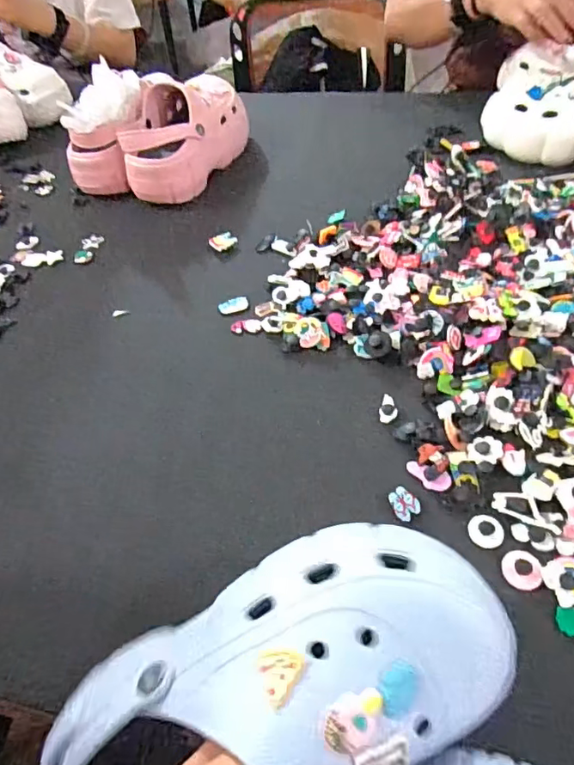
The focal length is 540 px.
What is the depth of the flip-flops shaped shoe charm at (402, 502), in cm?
41.0
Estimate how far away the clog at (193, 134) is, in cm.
76.3
